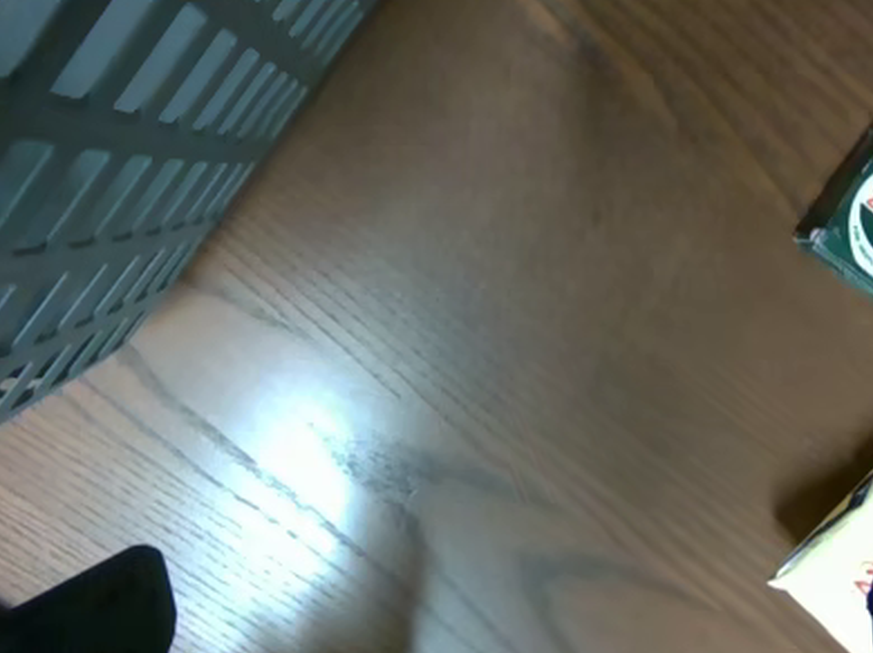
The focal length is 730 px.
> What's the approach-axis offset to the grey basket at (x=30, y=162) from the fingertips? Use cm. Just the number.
7.0
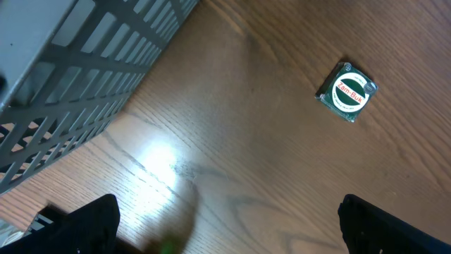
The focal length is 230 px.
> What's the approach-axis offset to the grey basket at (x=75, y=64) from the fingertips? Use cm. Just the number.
6.5
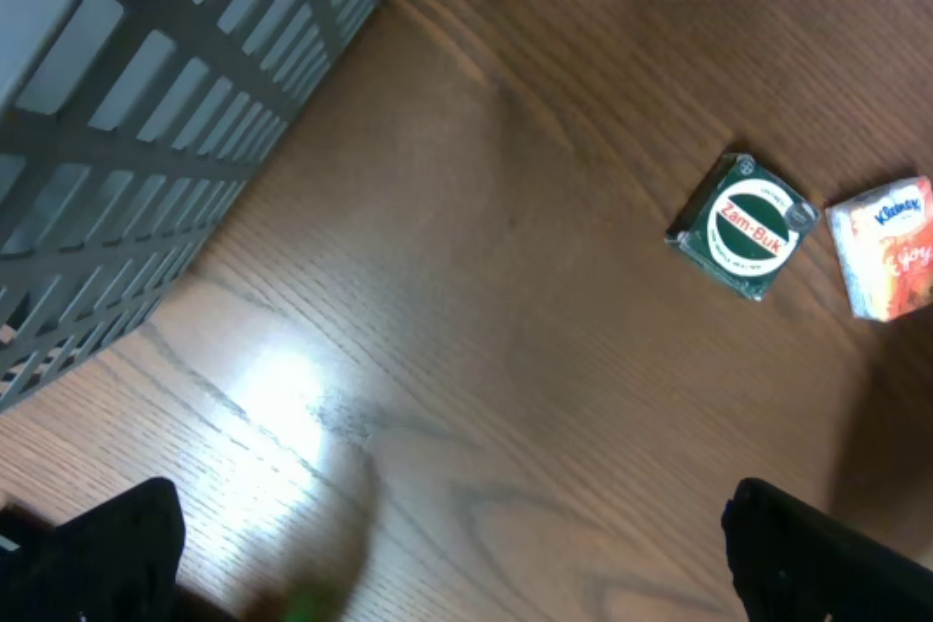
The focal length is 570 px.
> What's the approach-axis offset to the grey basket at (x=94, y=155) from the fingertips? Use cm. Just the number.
7.3
